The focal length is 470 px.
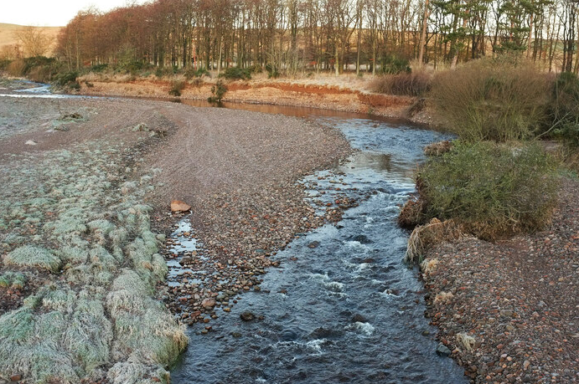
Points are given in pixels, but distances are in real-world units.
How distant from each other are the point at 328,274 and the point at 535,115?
17.0 m

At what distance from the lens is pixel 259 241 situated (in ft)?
43.6

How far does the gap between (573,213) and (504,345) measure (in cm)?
743

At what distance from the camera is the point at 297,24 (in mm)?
66234

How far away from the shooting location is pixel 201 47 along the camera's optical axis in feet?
228

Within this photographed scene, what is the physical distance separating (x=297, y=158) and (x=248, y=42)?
164ft

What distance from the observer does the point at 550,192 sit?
1284 cm

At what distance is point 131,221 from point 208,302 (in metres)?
4.97

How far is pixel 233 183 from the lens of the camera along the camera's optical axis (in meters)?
18.2

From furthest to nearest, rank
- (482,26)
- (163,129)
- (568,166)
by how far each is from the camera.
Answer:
(482,26)
(163,129)
(568,166)

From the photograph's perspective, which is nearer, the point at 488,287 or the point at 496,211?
the point at 488,287

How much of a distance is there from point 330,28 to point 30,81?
5211 cm

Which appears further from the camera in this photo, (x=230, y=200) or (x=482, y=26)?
(x=482, y=26)

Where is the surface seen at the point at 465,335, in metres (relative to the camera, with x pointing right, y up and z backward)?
(3.26, -2.65, -8.61)

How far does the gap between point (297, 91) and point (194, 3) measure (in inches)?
1024

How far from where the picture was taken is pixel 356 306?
33.7ft

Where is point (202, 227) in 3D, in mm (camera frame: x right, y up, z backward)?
(-2646, -1068, -14274)

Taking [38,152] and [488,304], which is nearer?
[488,304]

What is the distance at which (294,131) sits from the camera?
30568mm

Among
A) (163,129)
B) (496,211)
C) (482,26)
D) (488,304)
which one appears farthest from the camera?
(482,26)

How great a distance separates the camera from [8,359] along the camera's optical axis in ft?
24.5

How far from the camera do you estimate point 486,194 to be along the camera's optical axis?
1253cm

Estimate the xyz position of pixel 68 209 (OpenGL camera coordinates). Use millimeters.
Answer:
(-6688, -530, -14282)
